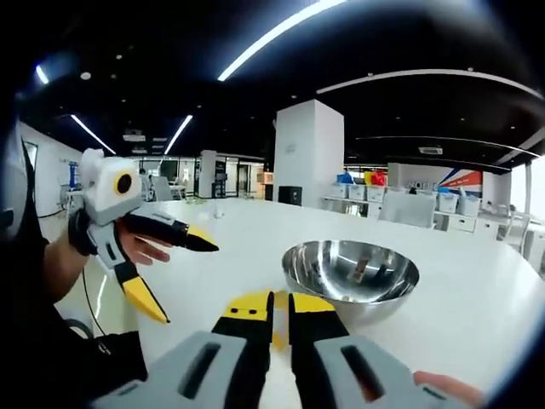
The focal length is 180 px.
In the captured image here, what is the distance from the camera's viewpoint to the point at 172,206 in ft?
3.961

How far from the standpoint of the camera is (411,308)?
0.209m

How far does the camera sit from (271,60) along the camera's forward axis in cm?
202.0

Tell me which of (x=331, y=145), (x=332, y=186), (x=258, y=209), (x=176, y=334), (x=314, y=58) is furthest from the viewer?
(x=331, y=145)

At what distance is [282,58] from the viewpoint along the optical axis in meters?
1.970

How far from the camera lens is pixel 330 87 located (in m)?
2.581

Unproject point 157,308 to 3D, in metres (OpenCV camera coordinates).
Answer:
(-0.106, 0.089, 0.110)

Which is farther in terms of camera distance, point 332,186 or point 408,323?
point 332,186

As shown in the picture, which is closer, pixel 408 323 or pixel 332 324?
pixel 332 324

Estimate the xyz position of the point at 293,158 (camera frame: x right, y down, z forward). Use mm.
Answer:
(247, -899, 3277)

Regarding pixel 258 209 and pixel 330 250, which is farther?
pixel 258 209

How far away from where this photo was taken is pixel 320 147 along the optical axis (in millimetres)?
2995

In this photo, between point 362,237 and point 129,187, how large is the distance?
715 millimetres

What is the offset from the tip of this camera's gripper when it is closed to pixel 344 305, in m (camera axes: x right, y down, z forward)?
(0.049, 0.037, 0.014)

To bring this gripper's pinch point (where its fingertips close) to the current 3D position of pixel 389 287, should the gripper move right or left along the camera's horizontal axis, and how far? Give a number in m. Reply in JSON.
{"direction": "right", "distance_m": 0.146}

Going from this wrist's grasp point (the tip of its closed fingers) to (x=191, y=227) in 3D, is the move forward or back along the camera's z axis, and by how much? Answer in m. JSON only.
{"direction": "forward", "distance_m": 0.095}

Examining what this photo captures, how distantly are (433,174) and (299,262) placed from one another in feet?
28.178

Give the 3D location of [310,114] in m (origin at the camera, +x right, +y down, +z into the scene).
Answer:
(0.549, -1.663, 2.936)

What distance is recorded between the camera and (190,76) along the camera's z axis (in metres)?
2.221

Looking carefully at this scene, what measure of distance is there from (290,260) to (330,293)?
0.085 metres

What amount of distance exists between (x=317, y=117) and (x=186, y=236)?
3.236 metres

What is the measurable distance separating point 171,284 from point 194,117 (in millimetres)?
4824

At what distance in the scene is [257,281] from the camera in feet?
1.097

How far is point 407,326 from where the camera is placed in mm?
172

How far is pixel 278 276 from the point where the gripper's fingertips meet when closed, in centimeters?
24.9

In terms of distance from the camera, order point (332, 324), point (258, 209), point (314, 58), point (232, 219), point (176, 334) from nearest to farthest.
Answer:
point (332, 324) < point (176, 334) < point (232, 219) < point (258, 209) < point (314, 58)

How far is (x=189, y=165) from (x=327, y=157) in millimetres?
5318
